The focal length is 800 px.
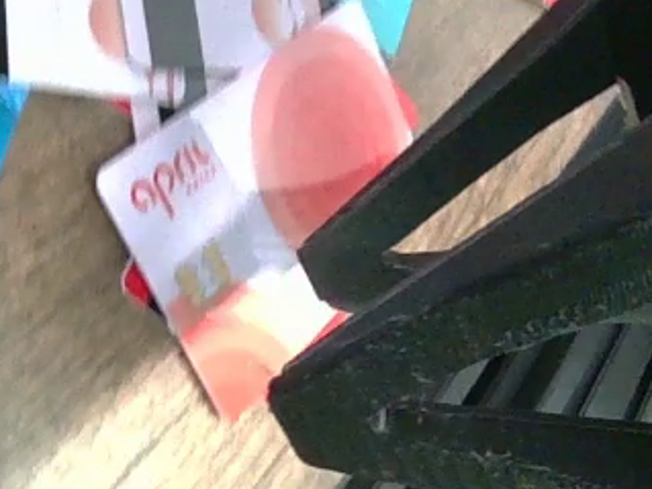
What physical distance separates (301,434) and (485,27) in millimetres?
158

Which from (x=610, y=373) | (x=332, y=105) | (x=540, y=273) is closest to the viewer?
(x=540, y=273)

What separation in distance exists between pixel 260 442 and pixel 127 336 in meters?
0.038

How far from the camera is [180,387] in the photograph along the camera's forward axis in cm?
14.3

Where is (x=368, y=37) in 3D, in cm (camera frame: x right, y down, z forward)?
(0.9, -4.8, 19.1)

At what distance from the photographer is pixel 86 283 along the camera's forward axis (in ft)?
0.426

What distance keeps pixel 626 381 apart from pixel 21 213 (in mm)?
226

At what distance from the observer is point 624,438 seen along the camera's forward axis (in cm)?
10.7

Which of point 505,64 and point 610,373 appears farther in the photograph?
point 610,373

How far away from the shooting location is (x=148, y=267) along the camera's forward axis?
0.455 ft

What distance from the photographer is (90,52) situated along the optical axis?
5.19 inches

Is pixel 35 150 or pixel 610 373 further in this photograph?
pixel 610 373

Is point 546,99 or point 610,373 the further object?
point 610,373

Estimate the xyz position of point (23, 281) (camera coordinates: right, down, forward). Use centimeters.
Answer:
(-4.7, 0.6, 12.1)

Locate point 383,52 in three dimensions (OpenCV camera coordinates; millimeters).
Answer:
(13, -46, 196)

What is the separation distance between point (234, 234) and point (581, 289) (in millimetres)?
82

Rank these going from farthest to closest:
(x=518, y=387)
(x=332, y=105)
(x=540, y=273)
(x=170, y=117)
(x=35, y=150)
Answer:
(x=518, y=387) > (x=332, y=105) > (x=170, y=117) > (x=35, y=150) > (x=540, y=273)

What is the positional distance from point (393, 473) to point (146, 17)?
0.088m

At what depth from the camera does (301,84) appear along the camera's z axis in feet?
0.563

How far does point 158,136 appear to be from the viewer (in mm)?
142

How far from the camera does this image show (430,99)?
0.211 meters

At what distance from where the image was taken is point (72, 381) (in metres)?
0.126
